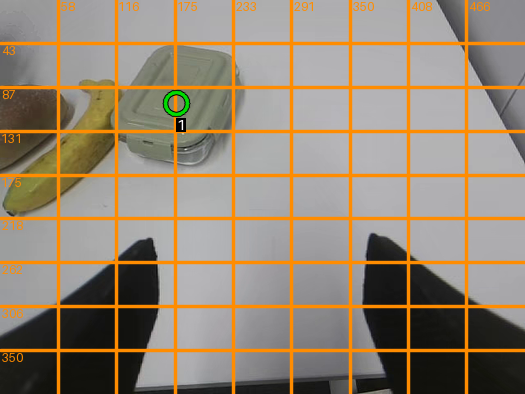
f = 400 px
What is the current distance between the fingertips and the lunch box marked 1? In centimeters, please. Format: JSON {"value_cm": 31.3}
